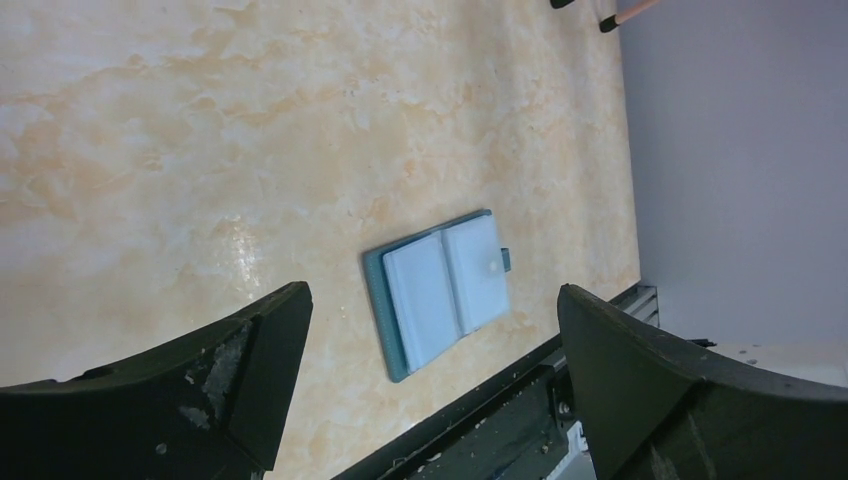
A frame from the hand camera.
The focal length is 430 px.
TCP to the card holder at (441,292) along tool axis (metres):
0.117
